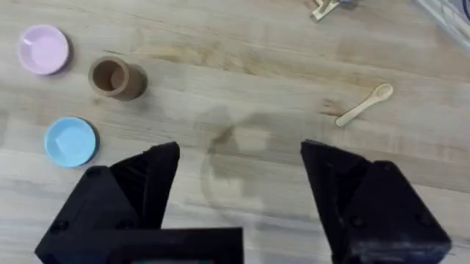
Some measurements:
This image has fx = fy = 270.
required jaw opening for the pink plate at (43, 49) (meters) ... 0.083
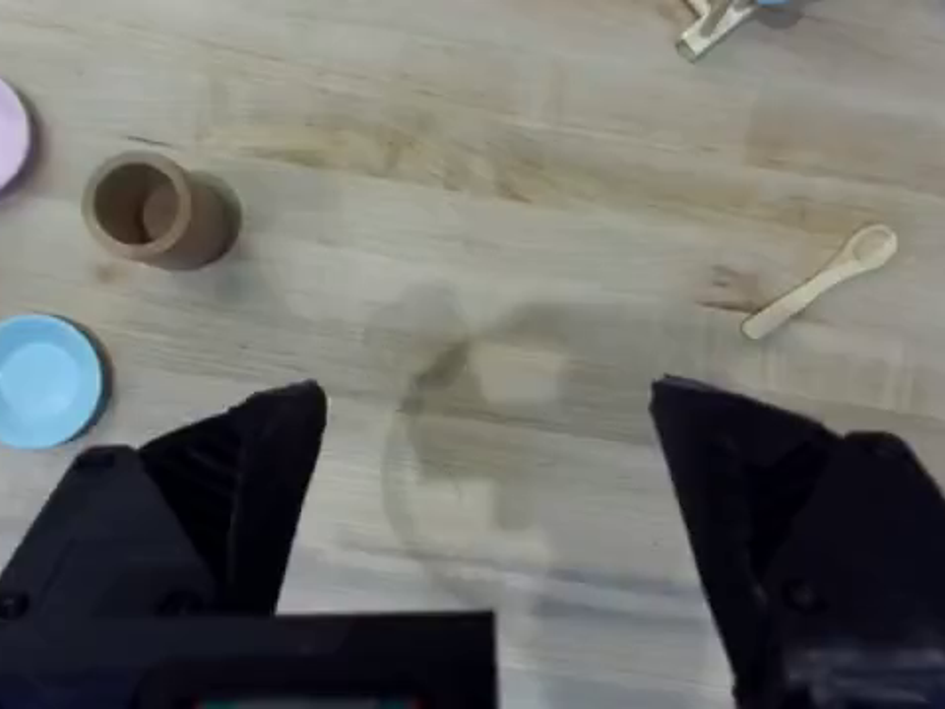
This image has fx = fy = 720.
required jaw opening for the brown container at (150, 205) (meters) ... 0.055
